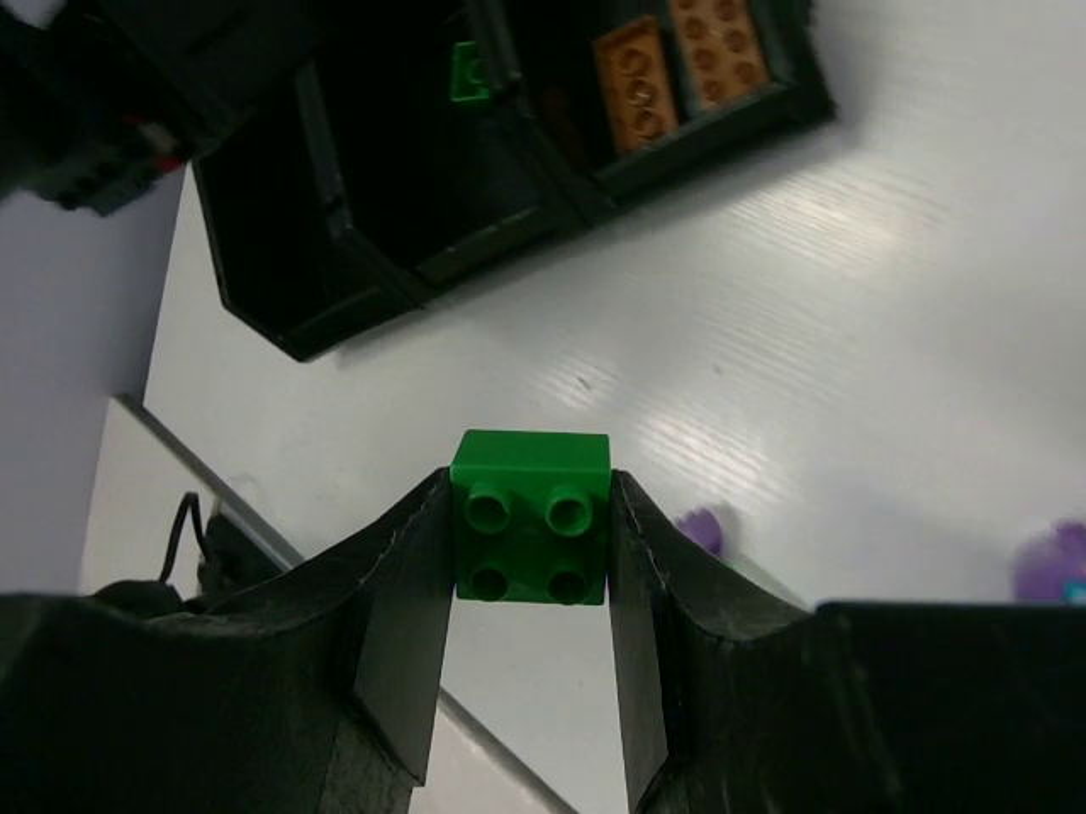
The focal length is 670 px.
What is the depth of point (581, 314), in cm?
37.3
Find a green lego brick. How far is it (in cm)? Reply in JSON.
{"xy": [530, 490], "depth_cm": 13.3}
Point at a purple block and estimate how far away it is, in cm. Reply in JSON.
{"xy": [1049, 563], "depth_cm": 24.2}
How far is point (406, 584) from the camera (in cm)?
9.6
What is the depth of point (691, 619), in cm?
6.7
